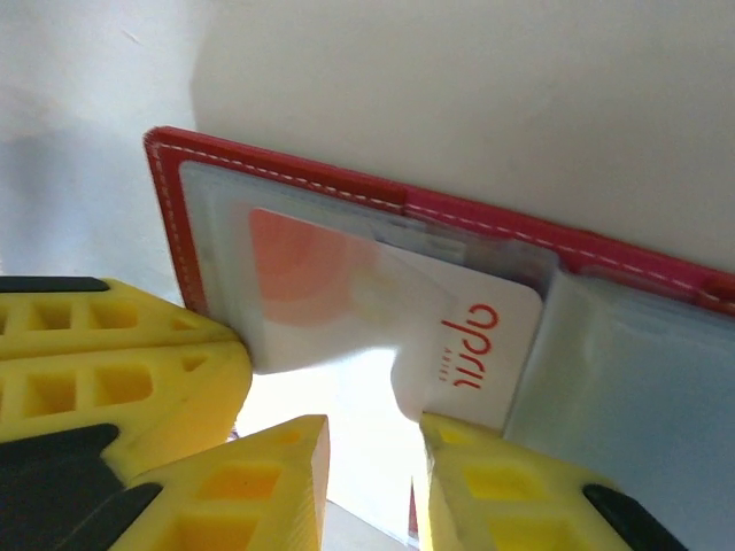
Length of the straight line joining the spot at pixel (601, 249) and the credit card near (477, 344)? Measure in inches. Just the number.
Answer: 1.0
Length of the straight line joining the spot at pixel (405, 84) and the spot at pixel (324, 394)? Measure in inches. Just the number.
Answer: 2.7
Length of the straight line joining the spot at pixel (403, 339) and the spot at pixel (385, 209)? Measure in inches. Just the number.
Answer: 1.0
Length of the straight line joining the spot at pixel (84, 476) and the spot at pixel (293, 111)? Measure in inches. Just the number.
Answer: 2.8
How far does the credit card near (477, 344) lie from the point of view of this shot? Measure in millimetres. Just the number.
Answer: 77
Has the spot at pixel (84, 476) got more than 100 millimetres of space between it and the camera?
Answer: no
